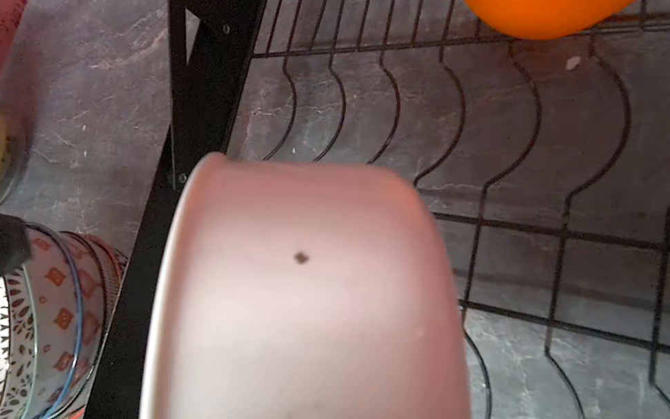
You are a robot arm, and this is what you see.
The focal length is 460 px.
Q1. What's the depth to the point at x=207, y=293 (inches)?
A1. 3.0 in.

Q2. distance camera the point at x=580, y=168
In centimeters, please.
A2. 21.3 cm.

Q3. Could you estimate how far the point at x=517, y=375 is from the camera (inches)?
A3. 8.7 in.

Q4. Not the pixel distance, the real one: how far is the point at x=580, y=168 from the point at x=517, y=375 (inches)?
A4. 3.7 in.

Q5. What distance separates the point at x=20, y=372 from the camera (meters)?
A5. 0.228 m.

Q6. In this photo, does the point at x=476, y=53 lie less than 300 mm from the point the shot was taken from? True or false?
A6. True.

